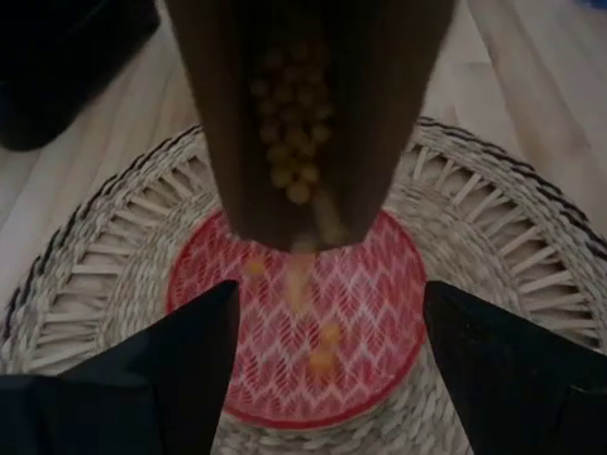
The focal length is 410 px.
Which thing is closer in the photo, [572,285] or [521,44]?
[572,285]

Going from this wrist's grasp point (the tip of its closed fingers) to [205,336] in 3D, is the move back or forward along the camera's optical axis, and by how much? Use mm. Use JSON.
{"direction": "back", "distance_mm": 32}

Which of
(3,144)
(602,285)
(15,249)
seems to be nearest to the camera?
(602,285)

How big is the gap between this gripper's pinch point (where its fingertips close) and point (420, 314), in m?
0.08

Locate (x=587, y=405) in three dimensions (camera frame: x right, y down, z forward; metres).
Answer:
(0.038, 0.024, 0.055)

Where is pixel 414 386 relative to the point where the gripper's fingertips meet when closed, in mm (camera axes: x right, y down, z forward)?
(48, 64, 105)

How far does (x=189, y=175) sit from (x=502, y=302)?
0.23 m

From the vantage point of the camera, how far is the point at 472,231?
0.873 feet

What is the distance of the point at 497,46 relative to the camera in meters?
0.39

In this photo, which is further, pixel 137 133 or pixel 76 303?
pixel 137 133

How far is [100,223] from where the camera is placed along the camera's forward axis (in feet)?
0.96

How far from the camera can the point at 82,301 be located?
25.9 cm

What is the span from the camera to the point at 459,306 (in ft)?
0.29

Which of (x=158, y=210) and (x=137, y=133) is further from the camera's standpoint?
(x=137, y=133)

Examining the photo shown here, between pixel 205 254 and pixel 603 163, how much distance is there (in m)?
0.29

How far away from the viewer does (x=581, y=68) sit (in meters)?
0.37

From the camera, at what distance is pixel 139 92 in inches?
15.14

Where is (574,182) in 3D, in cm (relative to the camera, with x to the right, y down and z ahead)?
(19.5, -3.2, 29.2)

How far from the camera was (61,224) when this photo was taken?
299 mm

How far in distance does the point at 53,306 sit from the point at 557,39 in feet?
1.59

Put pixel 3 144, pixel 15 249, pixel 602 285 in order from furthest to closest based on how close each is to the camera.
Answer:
pixel 3 144 → pixel 15 249 → pixel 602 285

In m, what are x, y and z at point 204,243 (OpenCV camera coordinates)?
(-0.050, 0.008, 0.207)

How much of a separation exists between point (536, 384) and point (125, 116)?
38.1 cm

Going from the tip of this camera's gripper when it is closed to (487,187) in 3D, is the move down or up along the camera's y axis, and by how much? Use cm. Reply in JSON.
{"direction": "up", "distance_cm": 4.8}

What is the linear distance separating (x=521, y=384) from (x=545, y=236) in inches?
8.81

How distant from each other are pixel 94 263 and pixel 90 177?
0.09 meters

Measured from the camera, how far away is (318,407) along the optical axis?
161 millimetres
